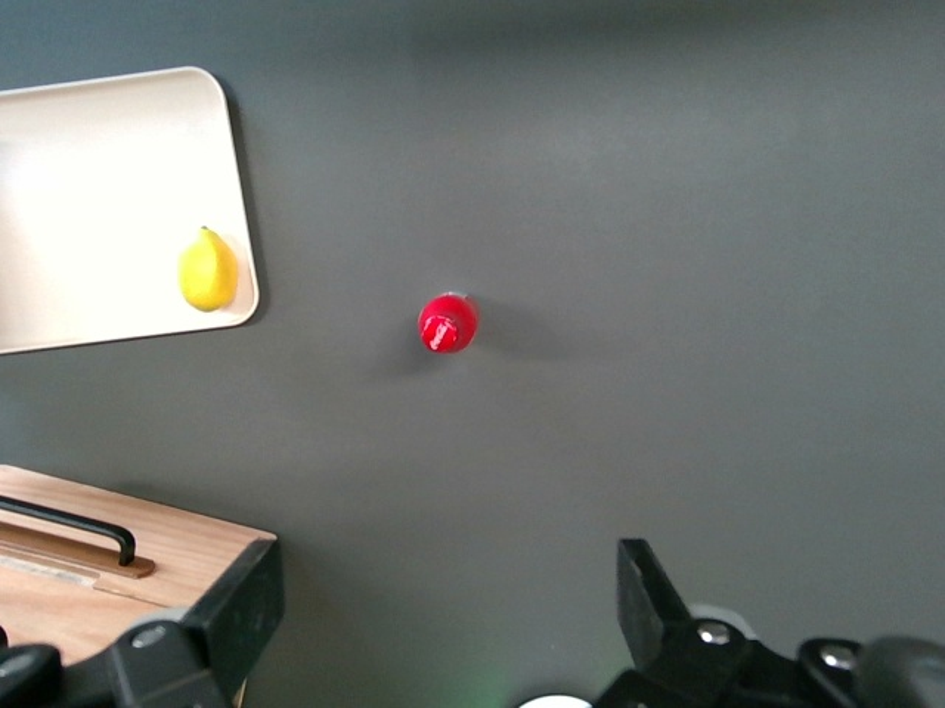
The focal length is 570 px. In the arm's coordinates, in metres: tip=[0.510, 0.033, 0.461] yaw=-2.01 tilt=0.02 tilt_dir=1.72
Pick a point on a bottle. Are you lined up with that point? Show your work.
Bottle: pixel (445, 325)
Going straight down, the gripper lands at: (478, 345)
Gap right in the image ≈ -0.023 m
Gap up in the image ≈ 0.035 m
Image right, in the arm's axes = (cos(yaw), sin(yaw)) = (cos(-2.01), sin(-2.01)) = (-0.425, -0.905)
Image up, in the arm's axes = (-sin(yaw), cos(yaw)) = (0.905, -0.425)
Move = gap right · image right + gap up · image up = -0.023 · (-0.425, -0.905) + 0.035 · (0.905, -0.425) = (0.041, 0.006) m
Goal = tip + move = (0.510, 0.033) + (0.041, 0.006) = (0.551, 0.039) m
Length of the move = √(0.041² + 0.006²) = 0.041 m
Lined up (within 0.02 m)? 0.041 ≥ 0.02, so no
